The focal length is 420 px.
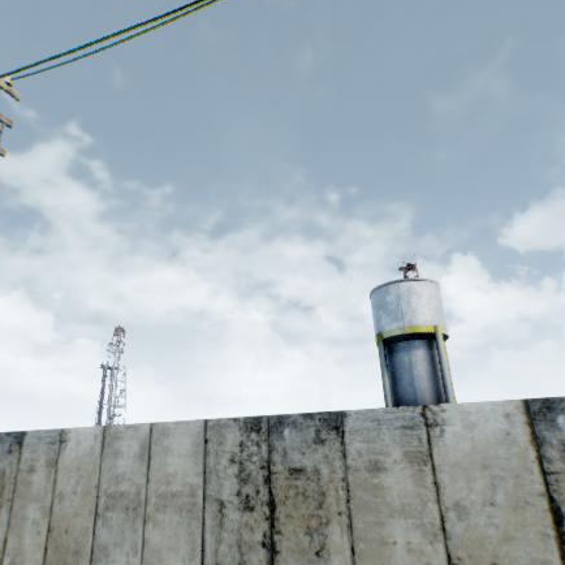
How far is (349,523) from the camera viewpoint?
5.79m

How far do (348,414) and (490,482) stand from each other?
1.98 m

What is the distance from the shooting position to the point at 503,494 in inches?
207

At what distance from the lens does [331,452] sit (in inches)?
245

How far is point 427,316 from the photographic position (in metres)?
23.9

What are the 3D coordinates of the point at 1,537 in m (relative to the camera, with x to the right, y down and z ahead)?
(-5.89, 5.37, 8.18)

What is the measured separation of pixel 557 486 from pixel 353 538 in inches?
104

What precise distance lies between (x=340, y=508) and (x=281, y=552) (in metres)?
1.13

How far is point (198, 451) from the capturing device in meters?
7.10

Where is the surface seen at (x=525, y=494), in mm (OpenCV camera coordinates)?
(2953, 2617, 5175)

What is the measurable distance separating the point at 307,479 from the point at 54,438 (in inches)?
228

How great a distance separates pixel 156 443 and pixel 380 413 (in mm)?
4141

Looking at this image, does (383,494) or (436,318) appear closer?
(383,494)

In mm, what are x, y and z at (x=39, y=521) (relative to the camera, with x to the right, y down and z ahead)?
(-4911, 4854, 7930)

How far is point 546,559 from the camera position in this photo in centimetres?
489

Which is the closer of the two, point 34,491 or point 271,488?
point 271,488

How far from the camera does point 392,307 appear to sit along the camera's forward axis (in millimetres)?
24526

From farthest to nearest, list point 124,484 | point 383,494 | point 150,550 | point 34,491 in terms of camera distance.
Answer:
point 34,491 > point 124,484 > point 150,550 > point 383,494

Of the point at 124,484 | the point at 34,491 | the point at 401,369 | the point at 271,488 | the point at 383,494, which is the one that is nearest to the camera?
the point at 383,494

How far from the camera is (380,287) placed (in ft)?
83.5

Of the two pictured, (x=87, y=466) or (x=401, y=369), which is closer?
(x=87, y=466)

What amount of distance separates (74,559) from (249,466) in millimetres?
4002

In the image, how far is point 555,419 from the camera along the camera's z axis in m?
5.33
